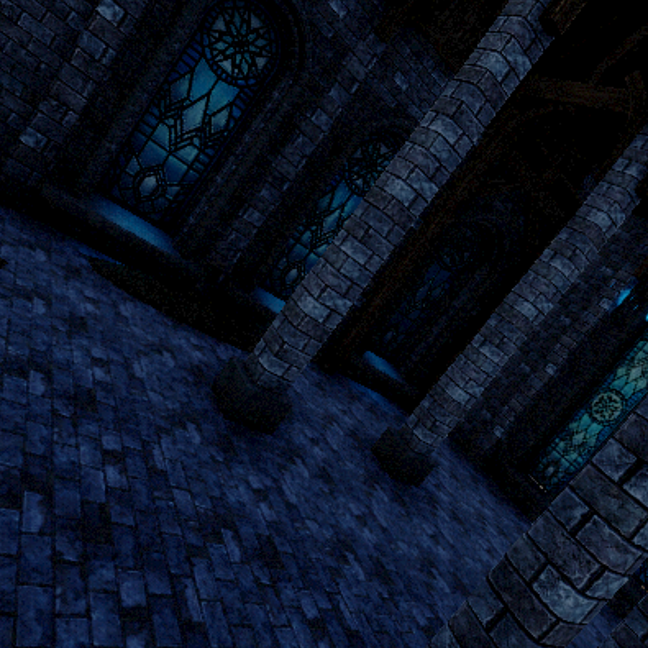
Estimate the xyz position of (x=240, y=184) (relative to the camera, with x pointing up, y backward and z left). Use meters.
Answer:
(2.26, -8.91, 1.32)

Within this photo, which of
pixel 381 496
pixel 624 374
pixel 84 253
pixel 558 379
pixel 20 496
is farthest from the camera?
pixel 558 379

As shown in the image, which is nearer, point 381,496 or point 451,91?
point 451,91

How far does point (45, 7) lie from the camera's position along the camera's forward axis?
23.1 ft

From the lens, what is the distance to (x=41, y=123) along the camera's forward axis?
24.7ft

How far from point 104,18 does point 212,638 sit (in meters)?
7.38

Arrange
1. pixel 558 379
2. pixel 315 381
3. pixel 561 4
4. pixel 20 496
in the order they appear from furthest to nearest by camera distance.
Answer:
pixel 558 379
pixel 315 381
pixel 561 4
pixel 20 496

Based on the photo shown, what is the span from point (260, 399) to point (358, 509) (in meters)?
1.80

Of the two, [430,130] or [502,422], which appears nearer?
[430,130]

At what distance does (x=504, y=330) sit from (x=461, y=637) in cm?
515

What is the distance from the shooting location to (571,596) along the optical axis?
9.34 ft

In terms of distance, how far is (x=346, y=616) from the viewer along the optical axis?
434cm

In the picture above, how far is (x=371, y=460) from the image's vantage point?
807cm

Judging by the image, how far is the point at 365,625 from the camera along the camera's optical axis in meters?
4.37

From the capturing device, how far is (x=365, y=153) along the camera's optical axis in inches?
391

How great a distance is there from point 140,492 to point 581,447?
1013 cm

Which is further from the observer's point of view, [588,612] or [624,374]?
[624,374]

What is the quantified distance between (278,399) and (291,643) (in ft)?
9.82

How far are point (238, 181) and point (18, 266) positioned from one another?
3.47 m

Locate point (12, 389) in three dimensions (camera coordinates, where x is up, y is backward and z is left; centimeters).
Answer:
(-53, -436, 242)

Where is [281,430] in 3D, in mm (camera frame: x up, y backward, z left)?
(-1417, -6908, 529)

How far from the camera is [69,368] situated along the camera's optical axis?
5.14m

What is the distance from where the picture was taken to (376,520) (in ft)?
20.7
